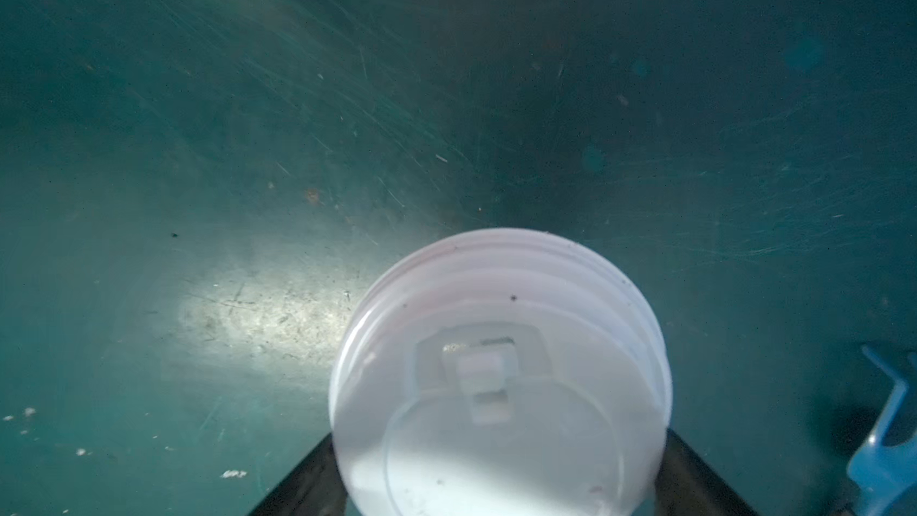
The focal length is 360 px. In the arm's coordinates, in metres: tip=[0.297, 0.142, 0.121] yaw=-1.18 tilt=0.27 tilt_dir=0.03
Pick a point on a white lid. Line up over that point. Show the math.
White lid: pixel (459, 484)
Where the gripper would land: (490, 466)
Error right in the image ≈ -0.008 m
Error up in the image ≈ 0.001 m
Image right, in the arm's axes = (cos(yaw), sin(yaw)) = (cos(-1.18), sin(-1.18)) = (0.381, -0.925)
Image up, in the arm's axes = (-sin(yaw), cos(yaw)) = (0.925, 0.381)
Move = error right × image right + error up × image up = -0.008 × (0.381, -0.925) + 0.001 × (0.925, 0.381) = (-0.002, 0.008) m
Goal = tip + move = (0.297, 0.142) + (-0.002, 0.008) = (0.295, 0.150) m
Distance to move = √((-0.002)² + 0.008²) = 0.008 m
Lined up to begin with (within 0.02 m)? 0.008 < 0.02, so yes
